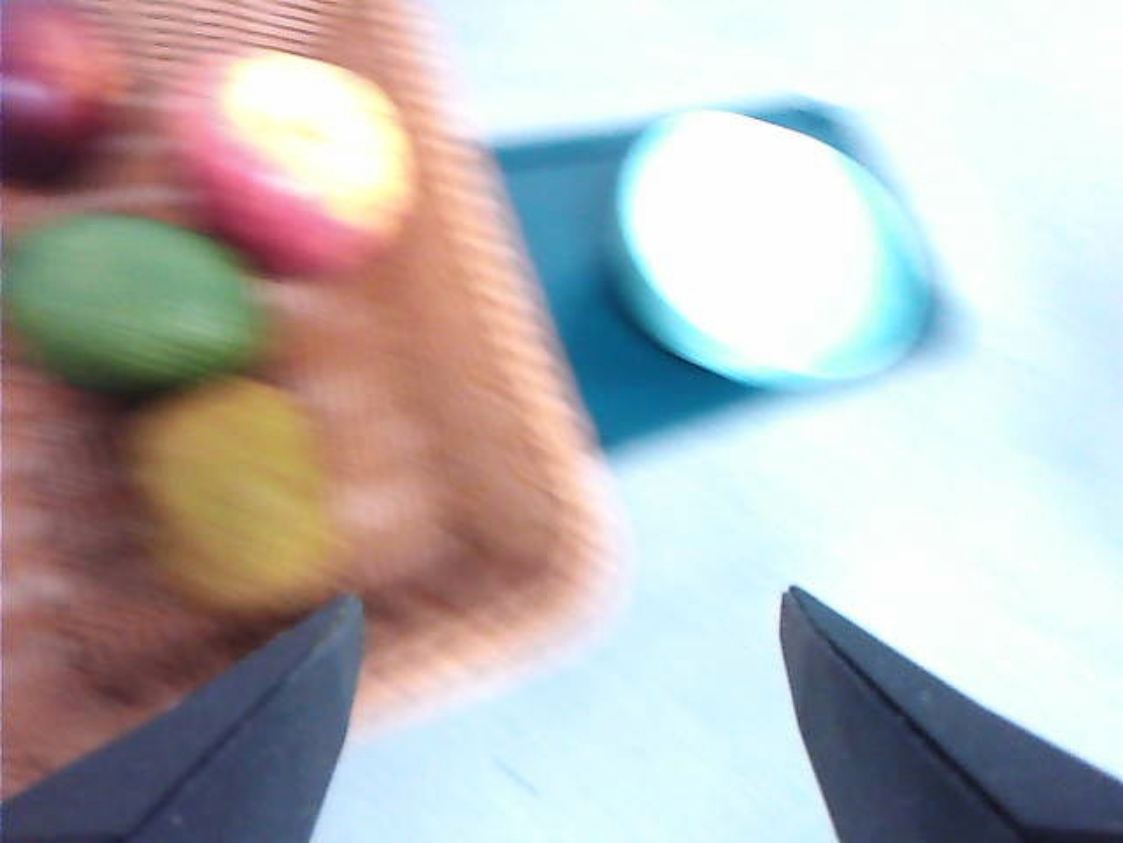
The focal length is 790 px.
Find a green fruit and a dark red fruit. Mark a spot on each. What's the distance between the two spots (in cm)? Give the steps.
Green fruit: pixel (130, 301), depth ≈ 23.6 cm
Dark red fruit: pixel (46, 86), depth ≈ 24.8 cm
Gap across the image ≈ 7.6 cm
Depth gap = 24.8 - 23.6 = 1.2 cm
Distance = sqrt(gap across the image^2 + depth gap^2) = sqrt(7.6^2 + 1.2^2) = 7.7 cm
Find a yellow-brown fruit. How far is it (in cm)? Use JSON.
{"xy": [237, 494], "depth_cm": 23.0}
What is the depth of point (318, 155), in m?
0.26
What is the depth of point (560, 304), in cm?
35.5
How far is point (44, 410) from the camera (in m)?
0.26
